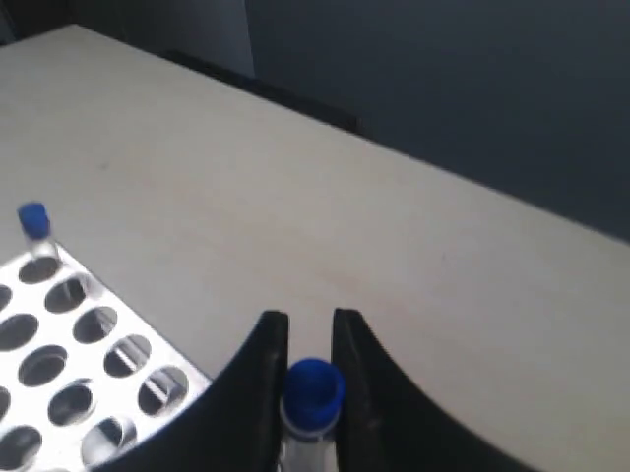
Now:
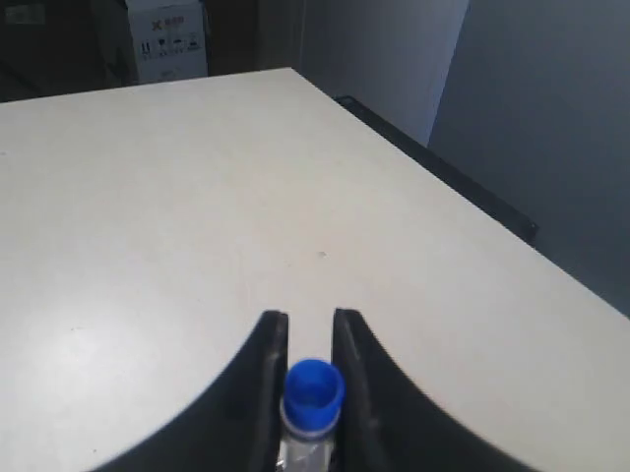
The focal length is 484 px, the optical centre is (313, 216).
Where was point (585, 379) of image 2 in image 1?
[330, 192]
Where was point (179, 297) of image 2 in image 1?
out of view
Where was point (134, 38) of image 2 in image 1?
out of view
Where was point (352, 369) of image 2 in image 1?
on the gripper
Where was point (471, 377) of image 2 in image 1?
[234, 217]
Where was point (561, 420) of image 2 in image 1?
[306, 223]
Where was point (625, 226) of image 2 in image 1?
[411, 92]
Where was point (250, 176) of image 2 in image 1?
[31, 126]
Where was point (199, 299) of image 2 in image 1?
out of view
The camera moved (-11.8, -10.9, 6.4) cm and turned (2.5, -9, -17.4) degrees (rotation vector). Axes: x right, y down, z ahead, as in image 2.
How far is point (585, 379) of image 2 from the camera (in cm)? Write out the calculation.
Match in image 1: (330, 192)
Lens distortion: small
Corrected for the turn = (330, 192) rotated by (-2.5, 9, 17.4) degrees = (409, 231)
Disparity in x = 409 - 585 = -176 px
Pixels from centre = 409 - 313 = 96 px
Depth = (focal length * move right - pixels from centre * move ahead) / disparity = (484 * (-11.8) - 96 * 6.4) / (-176) = (-5711.2 - 614.4) / (-176) = -6325.6 / (-176) = 35.9 cm
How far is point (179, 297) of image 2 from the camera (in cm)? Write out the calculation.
Match in image 1: out of view, so can't triangulate
Depth by eye ≈ 38.7 cm
